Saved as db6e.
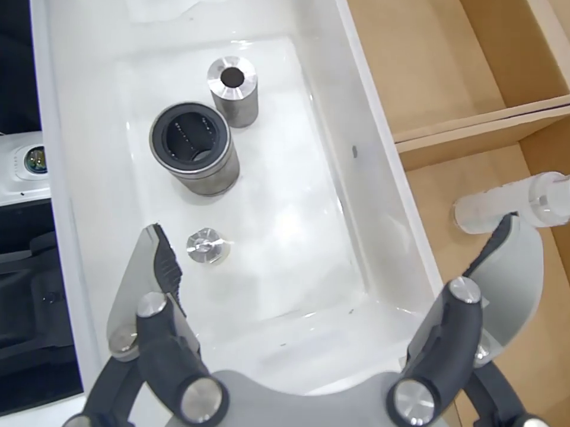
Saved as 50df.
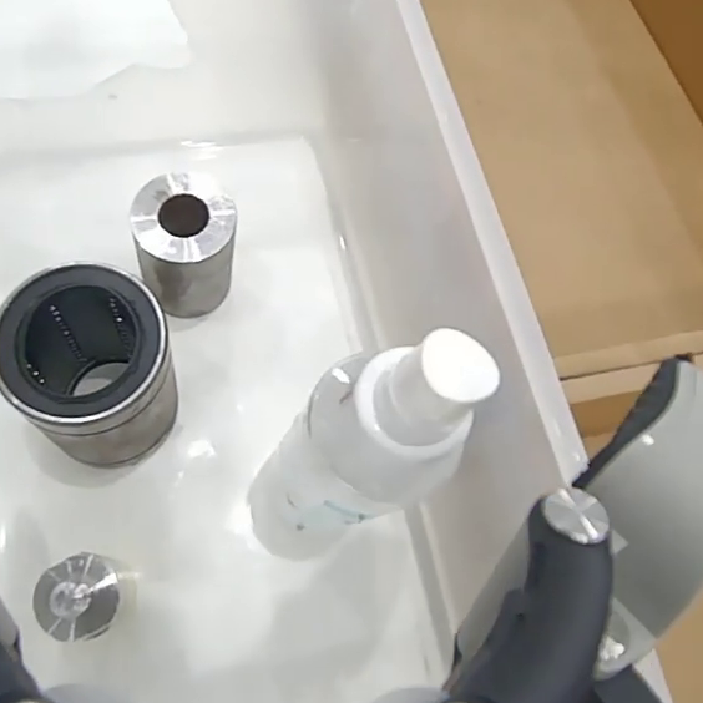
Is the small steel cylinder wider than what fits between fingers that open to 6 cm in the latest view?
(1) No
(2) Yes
1

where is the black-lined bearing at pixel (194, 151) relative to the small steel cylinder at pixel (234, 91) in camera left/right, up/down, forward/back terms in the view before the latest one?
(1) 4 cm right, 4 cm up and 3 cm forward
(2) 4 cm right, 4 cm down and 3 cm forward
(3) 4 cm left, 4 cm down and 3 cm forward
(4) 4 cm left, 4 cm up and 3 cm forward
3

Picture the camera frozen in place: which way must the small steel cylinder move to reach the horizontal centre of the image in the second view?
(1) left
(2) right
2

